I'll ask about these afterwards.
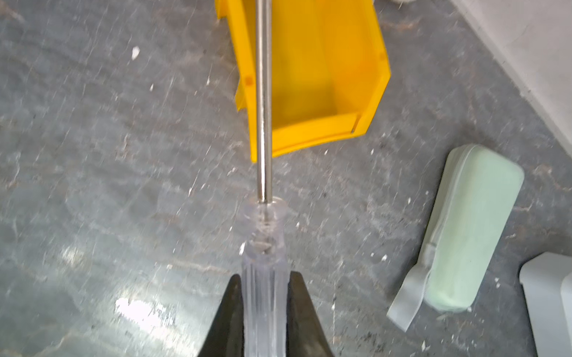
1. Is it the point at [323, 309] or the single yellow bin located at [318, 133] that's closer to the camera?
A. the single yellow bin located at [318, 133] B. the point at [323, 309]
A
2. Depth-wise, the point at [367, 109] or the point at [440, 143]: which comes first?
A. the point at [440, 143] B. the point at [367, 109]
B
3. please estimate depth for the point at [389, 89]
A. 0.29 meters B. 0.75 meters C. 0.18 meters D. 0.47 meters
A
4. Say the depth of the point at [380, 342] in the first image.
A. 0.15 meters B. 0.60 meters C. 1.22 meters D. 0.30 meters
D
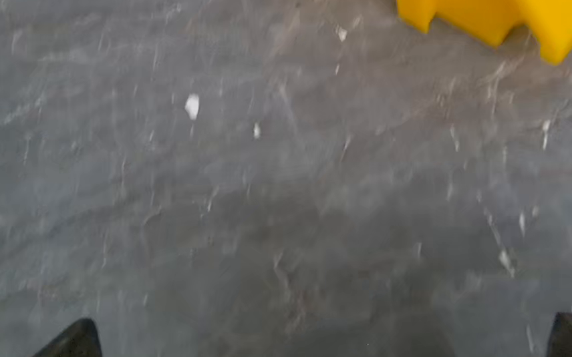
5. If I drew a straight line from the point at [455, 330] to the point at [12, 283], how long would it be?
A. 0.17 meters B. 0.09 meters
A
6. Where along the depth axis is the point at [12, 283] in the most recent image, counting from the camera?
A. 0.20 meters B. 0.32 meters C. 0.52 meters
A
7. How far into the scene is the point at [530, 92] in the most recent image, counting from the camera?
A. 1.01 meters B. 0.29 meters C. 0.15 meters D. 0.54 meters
C
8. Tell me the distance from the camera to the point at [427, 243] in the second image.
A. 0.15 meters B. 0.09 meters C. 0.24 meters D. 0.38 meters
A
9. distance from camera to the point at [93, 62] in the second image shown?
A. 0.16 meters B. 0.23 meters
B
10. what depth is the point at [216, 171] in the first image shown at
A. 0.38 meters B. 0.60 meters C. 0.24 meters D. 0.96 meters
C
